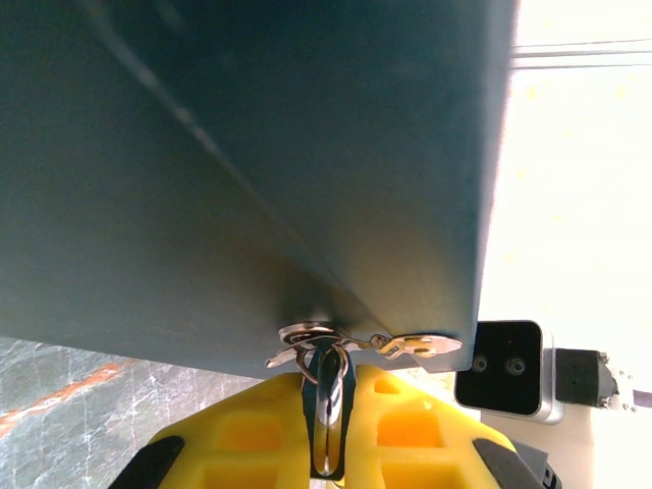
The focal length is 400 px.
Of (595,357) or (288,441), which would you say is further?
(595,357)

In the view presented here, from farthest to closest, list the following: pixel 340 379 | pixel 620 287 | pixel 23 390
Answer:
pixel 620 287 > pixel 23 390 > pixel 340 379

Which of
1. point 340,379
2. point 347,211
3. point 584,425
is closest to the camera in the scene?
point 347,211

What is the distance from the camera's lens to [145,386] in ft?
0.50

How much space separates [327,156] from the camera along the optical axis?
1.58 inches

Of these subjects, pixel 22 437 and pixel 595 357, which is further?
pixel 595 357

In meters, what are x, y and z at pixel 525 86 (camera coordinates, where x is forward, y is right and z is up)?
(0.678, 0.348, 0.272)

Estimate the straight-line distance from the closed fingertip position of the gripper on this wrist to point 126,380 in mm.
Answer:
88

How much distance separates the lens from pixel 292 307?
7.3 cm

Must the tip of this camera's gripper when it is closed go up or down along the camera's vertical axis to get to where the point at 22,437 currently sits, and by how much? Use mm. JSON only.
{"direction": "down", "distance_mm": 19}

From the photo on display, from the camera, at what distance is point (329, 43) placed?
3.1cm

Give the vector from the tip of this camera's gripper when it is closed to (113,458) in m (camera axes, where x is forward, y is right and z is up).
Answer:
(0.049, -0.076, -0.042)

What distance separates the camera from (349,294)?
0.07 metres

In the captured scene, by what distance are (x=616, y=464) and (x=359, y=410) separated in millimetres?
159

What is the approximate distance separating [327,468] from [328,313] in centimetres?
2.7

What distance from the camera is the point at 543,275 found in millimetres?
615

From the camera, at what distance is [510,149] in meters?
0.67

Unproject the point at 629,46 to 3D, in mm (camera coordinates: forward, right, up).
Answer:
(609, 472, 305)

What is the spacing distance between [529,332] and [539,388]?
0.02 meters

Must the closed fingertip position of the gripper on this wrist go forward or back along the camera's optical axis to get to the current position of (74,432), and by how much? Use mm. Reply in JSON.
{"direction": "forward", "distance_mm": 33}

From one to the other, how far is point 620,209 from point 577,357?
0.56 m

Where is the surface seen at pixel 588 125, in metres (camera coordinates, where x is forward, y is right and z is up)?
(0.633, 0.426, 0.191)

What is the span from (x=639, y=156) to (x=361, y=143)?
2.454 ft

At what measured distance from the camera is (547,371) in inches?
6.74

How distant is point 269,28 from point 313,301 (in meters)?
0.05

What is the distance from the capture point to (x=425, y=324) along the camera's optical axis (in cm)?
8.1

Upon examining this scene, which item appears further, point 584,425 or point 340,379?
point 584,425
